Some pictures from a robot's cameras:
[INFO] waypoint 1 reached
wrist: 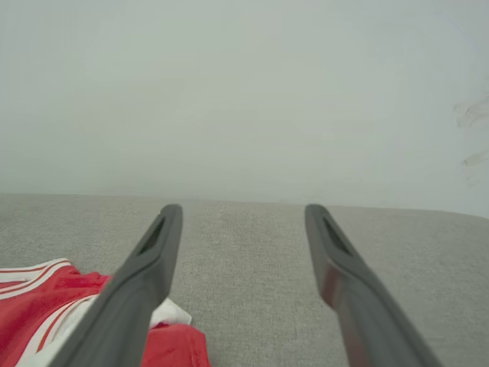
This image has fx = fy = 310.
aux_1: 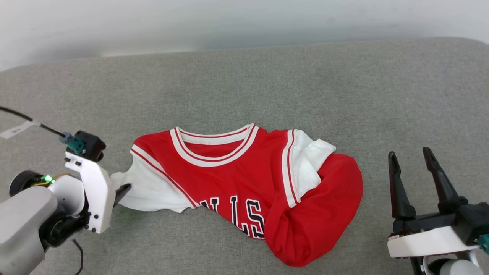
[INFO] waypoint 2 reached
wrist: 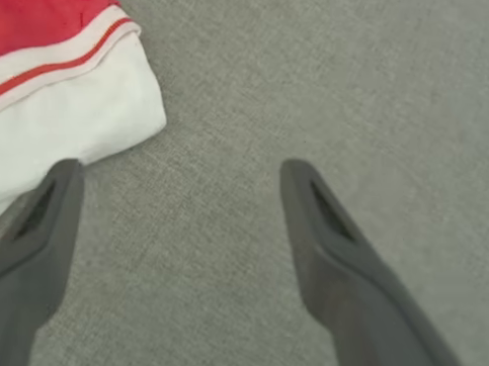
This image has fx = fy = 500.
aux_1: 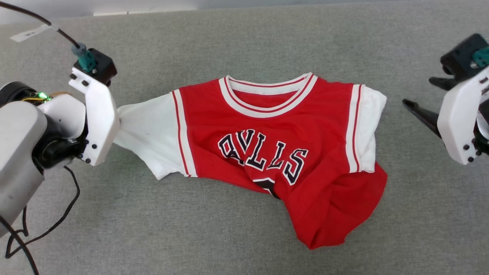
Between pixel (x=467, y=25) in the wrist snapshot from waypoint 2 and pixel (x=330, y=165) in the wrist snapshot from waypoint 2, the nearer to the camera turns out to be pixel (x=330, y=165) in the wrist snapshot from waypoint 2.
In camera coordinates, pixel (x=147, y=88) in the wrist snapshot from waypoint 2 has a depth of 191 mm.
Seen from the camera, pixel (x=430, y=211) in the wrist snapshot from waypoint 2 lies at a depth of 251 mm.
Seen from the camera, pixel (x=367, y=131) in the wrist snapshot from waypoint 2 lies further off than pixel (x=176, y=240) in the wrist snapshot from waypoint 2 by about 39 mm.
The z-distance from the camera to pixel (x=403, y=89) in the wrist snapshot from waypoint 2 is 254 mm.
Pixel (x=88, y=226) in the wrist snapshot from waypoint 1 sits 373 mm from the camera.
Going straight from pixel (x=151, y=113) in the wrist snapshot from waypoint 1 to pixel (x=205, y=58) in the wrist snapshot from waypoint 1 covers 147 mm.
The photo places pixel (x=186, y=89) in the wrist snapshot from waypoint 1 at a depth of 579 mm.
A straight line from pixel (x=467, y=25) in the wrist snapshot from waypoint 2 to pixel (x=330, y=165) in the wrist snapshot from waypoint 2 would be 123 mm long.
